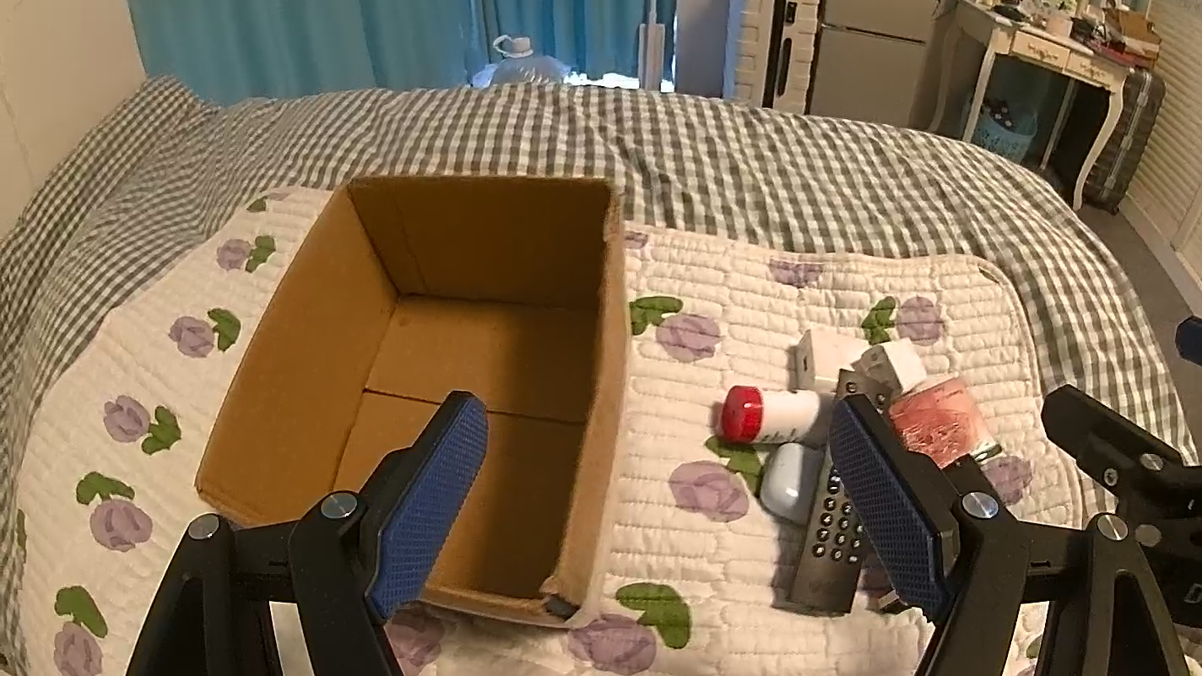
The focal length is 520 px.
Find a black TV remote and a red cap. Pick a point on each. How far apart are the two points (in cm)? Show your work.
Black TV remote: at (832, 547), depth ≈ 23.9 cm
Red cap: at (743, 409), depth ≈ 29.6 cm
Gap across the image ≈ 8.0 cm
Depth gap = 29.6 − 23.9 = 5.7 cm
Total distance = √(gap across the image² + depth gap²) = √(8.0² + 5.7²) = 9.8 cm
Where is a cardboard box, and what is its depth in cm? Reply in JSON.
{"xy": [419, 288], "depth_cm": 35.5}
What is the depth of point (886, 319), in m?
0.38
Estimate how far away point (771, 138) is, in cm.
53.0
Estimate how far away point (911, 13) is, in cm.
148.7
